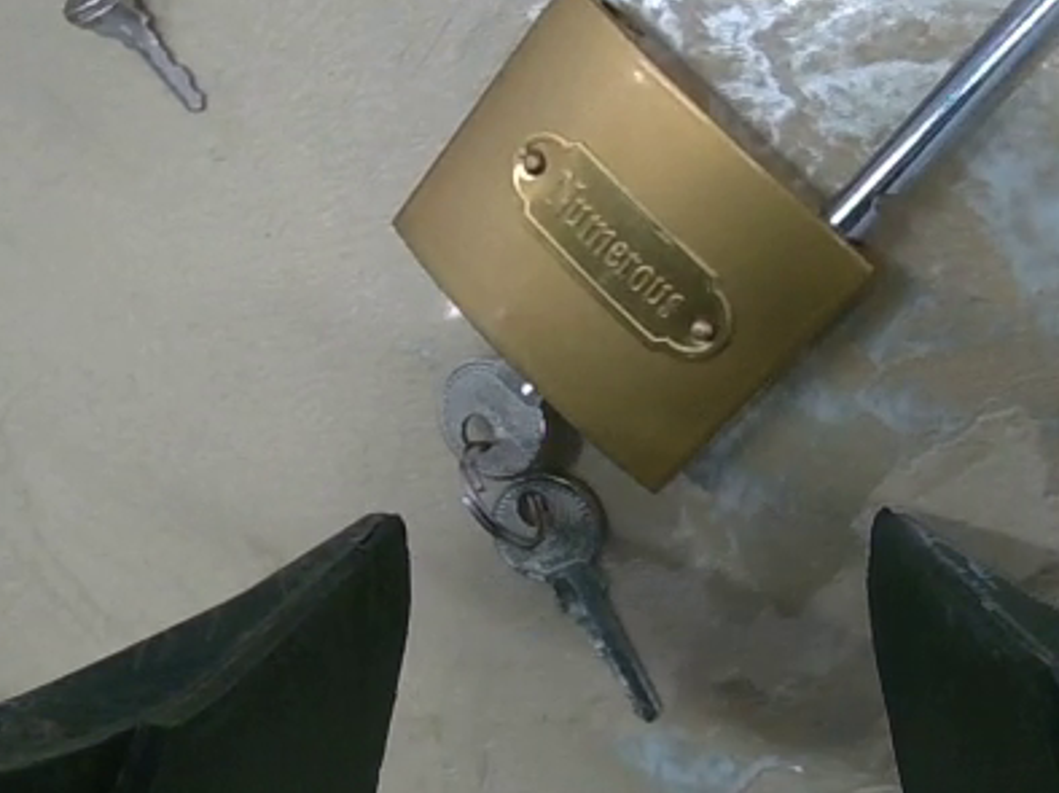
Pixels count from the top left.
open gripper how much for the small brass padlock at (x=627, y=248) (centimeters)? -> 6 cm
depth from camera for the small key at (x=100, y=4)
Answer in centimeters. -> 18 cm
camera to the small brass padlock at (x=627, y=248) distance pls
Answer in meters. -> 0.14 m
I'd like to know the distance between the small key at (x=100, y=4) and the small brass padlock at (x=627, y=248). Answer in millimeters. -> 112 mm
